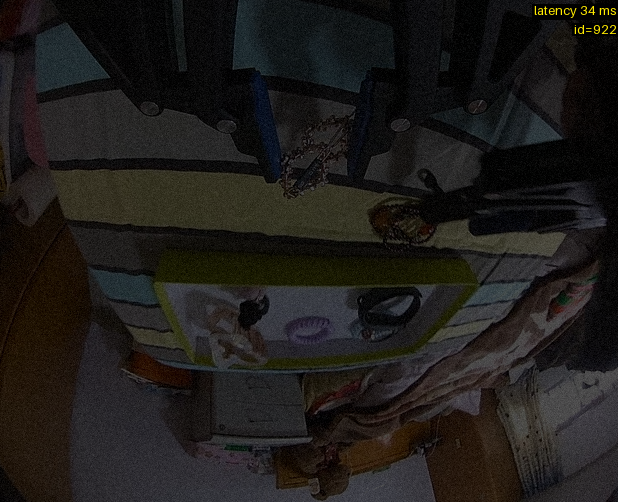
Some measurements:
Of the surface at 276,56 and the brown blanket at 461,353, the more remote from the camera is the brown blanket at 461,353.
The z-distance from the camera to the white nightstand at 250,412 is 81 cm.
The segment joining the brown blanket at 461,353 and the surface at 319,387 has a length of 57 cm.
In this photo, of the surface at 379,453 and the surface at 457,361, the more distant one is the surface at 379,453.
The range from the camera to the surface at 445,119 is 13 cm.
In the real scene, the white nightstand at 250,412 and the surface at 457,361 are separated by 76 cm, point to point.
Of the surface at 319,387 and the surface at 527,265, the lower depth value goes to the surface at 527,265.
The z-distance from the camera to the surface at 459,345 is 44 cm.
